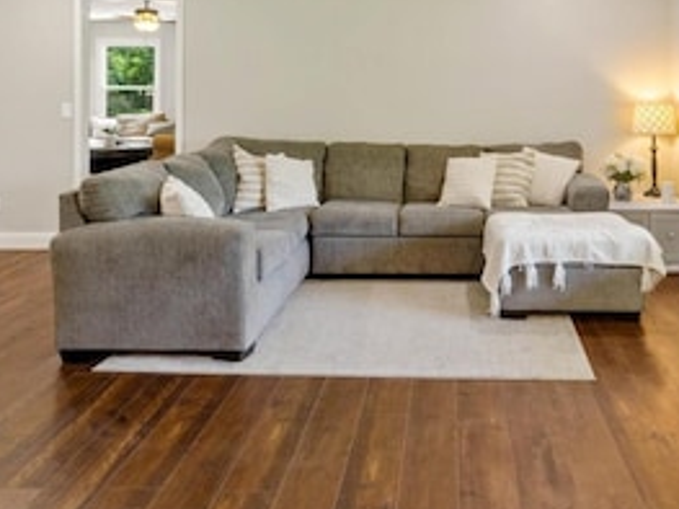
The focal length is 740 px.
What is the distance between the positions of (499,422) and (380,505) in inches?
29.4

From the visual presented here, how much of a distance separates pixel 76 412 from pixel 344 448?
47.0 inches

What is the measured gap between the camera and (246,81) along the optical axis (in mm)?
6207

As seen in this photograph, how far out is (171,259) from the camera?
3.74 meters

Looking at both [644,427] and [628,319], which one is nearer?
[644,427]

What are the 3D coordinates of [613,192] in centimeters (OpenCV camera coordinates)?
(216, -49, 554)

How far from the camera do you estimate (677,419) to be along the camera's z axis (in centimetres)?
293

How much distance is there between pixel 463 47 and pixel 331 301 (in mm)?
2493

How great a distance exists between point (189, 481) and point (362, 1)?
14.4 ft

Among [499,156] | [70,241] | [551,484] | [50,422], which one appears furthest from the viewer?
[499,156]

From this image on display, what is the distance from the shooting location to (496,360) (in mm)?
3659

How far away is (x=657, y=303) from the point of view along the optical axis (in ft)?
14.8

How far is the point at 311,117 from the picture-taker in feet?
20.3

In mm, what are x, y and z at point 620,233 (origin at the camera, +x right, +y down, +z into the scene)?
(1647, -121, 4130)

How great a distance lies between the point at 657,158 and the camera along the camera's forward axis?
228 inches

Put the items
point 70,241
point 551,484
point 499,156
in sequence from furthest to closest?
point 499,156 → point 70,241 → point 551,484

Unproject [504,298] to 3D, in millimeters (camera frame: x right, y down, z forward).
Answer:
(971, 245, 4230)

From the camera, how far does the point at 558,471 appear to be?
2.59 metres

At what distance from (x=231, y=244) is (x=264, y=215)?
1.50 m

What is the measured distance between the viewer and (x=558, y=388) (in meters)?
3.28

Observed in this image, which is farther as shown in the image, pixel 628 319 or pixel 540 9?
pixel 540 9

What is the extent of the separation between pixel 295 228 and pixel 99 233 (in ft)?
4.80

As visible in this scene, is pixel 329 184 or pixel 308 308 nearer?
pixel 308 308
